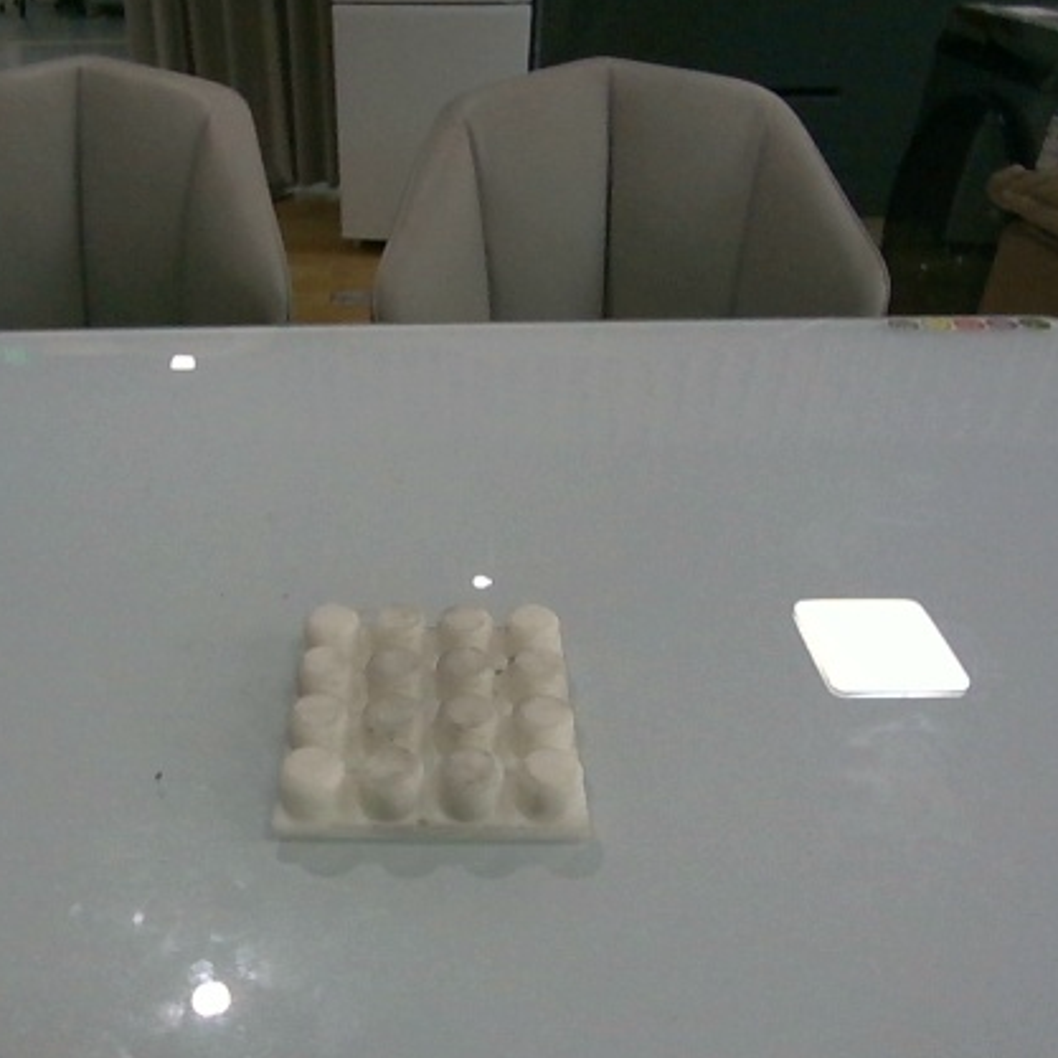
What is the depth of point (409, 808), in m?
0.398
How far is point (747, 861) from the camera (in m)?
0.402
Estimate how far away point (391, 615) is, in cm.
48.0
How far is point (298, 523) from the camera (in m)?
0.618
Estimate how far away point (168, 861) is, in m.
0.397
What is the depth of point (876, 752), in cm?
43.3
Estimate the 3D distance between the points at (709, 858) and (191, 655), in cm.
26.2
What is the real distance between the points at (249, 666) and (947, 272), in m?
2.233
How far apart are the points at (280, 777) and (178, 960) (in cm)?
8.3
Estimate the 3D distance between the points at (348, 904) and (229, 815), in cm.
7.0
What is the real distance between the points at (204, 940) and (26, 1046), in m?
0.067
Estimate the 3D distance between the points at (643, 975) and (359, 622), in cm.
19.9
